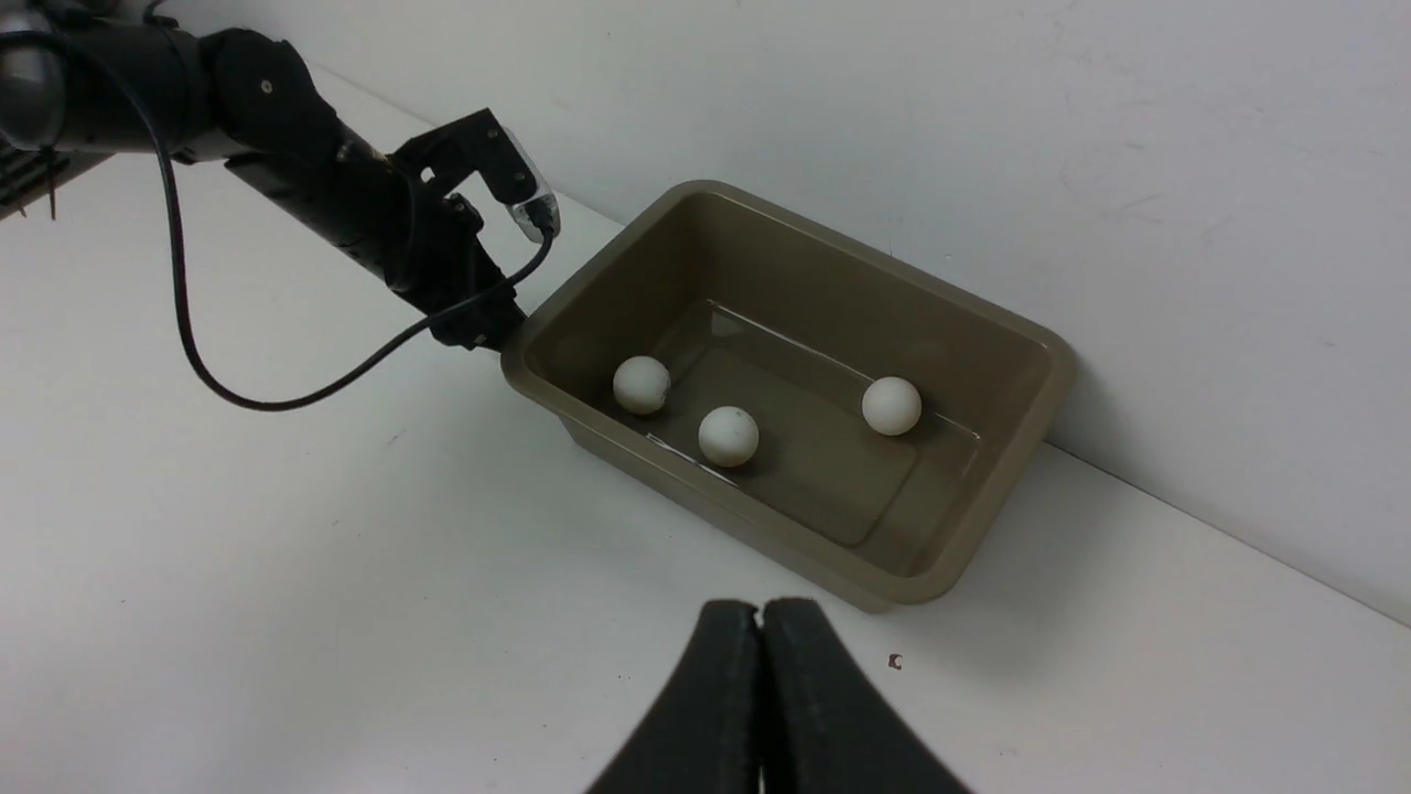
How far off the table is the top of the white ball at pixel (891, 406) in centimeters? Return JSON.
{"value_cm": 3.7}
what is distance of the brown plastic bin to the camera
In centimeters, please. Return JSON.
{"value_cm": 76.1}
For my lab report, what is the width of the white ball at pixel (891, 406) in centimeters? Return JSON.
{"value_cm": 4.0}
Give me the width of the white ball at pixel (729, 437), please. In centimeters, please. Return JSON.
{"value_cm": 3.9}
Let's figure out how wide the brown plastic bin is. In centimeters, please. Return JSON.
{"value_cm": 21.6}
